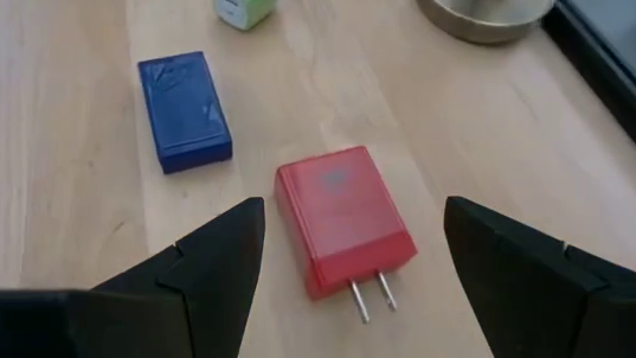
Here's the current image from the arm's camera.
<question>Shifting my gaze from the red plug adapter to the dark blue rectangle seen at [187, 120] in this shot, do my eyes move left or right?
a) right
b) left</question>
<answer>b) left</answer>
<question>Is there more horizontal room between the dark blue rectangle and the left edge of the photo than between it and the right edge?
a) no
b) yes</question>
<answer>a) no</answer>
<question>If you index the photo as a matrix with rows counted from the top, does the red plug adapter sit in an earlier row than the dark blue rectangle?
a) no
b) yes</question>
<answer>a) no</answer>
